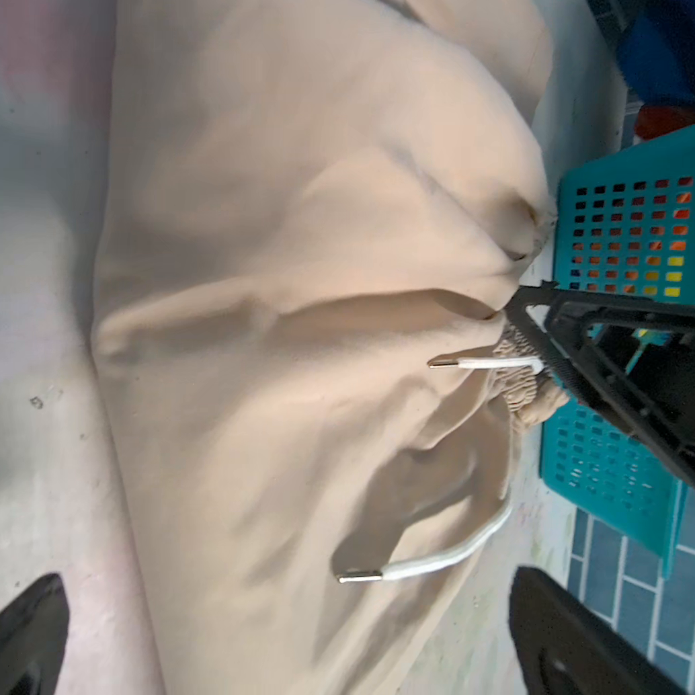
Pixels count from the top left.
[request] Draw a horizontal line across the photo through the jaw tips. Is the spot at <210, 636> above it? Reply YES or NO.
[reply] NO.
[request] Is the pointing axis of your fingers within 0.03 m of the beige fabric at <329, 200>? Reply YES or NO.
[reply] NO.
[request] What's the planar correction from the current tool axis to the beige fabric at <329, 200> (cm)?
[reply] 1.3 to the right; 6.0 up
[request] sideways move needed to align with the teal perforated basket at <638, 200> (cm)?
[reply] 28.2 to the right
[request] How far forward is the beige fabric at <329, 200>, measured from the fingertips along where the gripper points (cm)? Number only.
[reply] 6.6
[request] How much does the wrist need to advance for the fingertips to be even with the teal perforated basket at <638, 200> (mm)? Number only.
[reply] 296
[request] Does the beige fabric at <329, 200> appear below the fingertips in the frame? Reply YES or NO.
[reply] NO.
